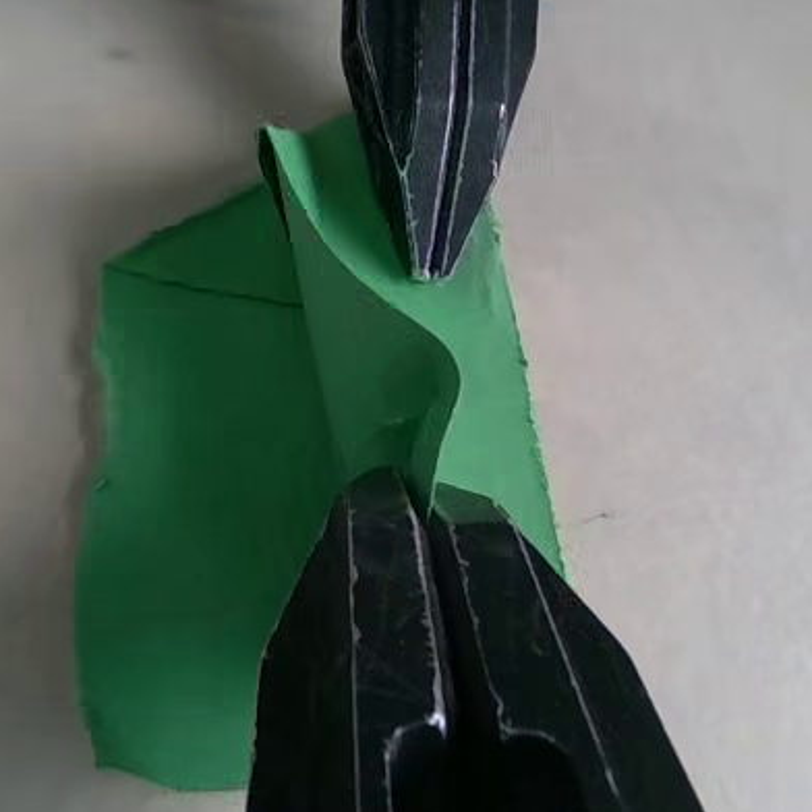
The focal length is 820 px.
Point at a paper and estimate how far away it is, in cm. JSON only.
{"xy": [276, 361], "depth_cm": 13.3}
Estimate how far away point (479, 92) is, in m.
0.14
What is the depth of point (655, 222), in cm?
17.8
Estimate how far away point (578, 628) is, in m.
0.07
